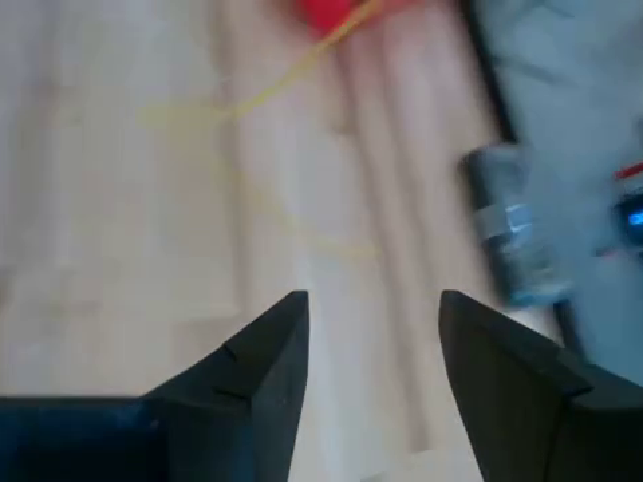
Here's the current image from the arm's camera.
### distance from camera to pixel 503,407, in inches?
2.9 in

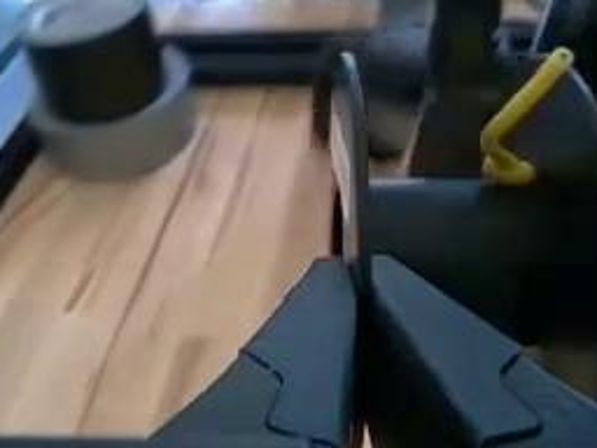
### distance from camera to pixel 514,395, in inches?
2.6 in

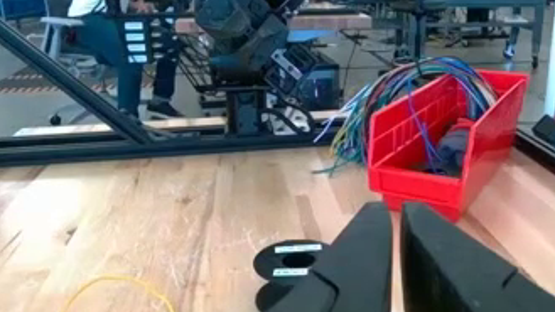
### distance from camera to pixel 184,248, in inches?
19.6 in

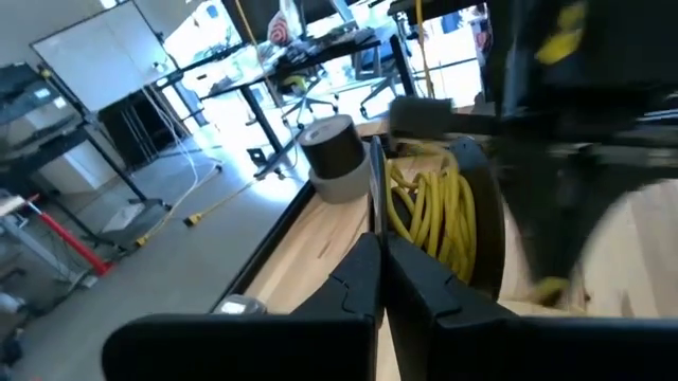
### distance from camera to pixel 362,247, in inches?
3.6 in

